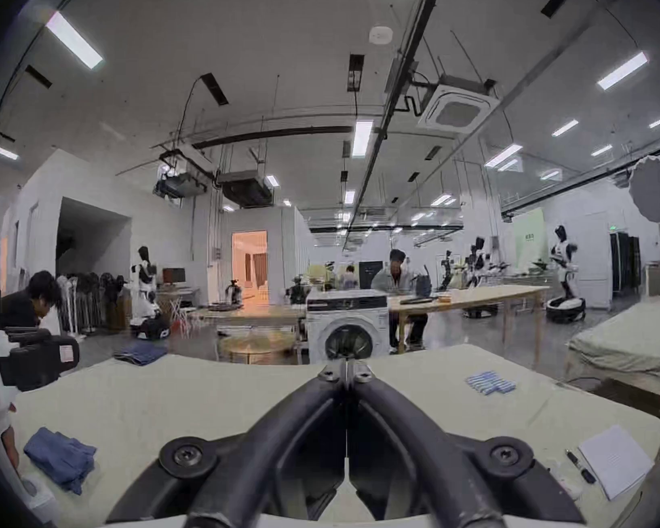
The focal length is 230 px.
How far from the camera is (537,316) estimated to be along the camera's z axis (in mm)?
1687

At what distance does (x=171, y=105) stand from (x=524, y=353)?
324.66 inches

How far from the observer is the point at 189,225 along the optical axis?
5.765 m

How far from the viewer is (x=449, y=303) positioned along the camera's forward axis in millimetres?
1571

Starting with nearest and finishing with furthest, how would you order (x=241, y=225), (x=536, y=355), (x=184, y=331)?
(x=536, y=355), (x=184, y=331), (x=241, y=225)

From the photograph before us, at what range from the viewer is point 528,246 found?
3741 mm

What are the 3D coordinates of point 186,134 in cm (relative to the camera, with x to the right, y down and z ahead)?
(-433.0, -377.1, 527.2)

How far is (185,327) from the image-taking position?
390.3 centimetres

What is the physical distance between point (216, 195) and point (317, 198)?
4242mm

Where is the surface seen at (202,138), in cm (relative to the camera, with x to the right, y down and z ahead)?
(-383.1, -367.1, 548.4)

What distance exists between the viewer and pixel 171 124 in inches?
184.79

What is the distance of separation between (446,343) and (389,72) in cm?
544.7

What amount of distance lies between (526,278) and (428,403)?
4433mm

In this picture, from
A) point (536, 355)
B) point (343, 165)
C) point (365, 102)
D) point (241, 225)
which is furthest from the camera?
point (343, 165)

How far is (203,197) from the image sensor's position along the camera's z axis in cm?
587.1

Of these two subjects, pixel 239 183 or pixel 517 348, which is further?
pixel 239 183

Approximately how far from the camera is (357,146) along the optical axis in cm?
406.3

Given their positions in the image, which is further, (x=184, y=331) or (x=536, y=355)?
(x=184, y=331)

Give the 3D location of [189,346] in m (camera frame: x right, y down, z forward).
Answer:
(-2.135, 1.232, 2.930)

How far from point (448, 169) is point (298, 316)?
7.920 m

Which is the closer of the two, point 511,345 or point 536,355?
point 536,355

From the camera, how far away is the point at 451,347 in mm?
1085

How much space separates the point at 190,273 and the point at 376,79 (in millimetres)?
6792
